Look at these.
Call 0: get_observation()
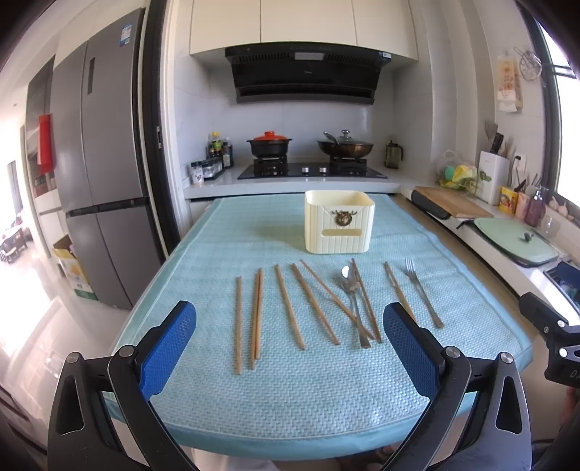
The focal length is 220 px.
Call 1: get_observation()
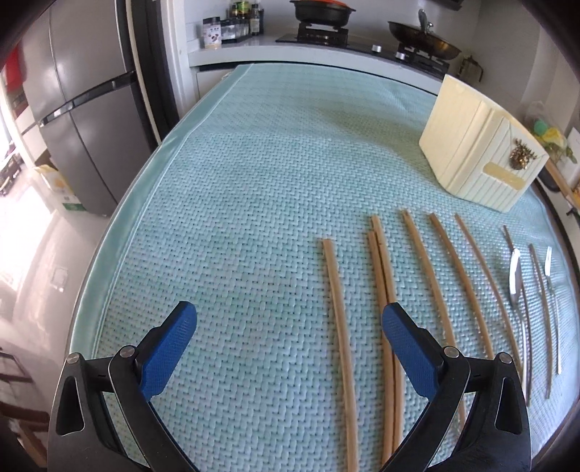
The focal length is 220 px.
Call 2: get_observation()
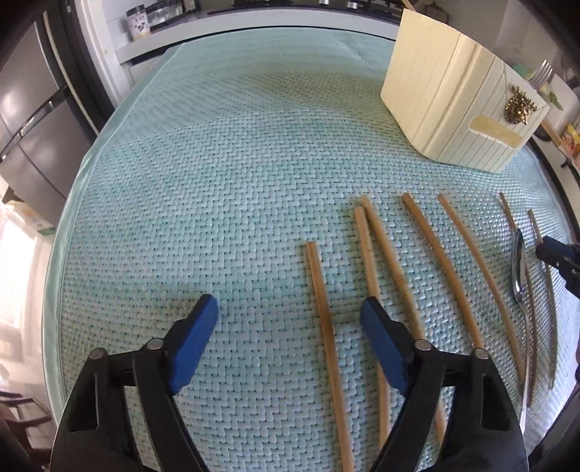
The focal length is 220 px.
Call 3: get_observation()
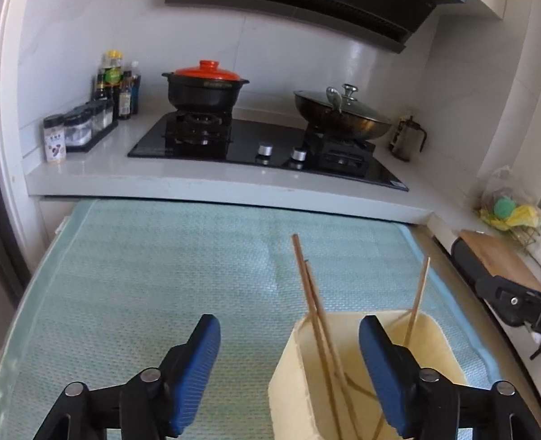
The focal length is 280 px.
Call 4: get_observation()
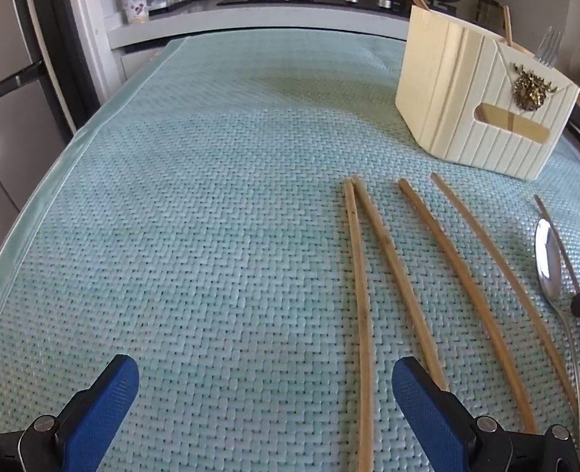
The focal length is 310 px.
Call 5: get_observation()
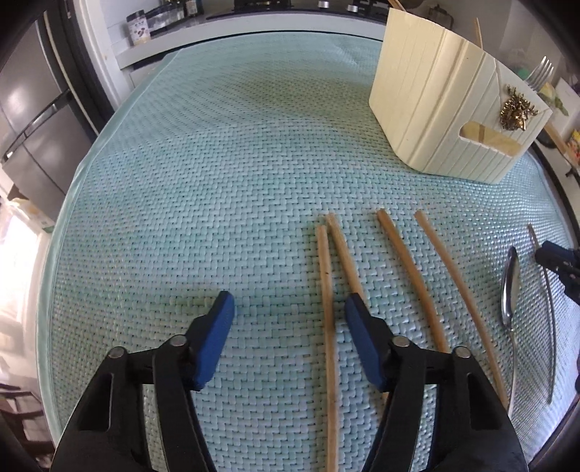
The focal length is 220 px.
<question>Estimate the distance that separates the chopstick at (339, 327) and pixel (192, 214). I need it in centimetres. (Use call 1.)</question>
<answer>14.8</answer>
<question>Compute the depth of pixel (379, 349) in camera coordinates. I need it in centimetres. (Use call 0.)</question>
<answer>28.9</answer>
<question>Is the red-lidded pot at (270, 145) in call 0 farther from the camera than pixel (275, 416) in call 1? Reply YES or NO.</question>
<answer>YES</answer>
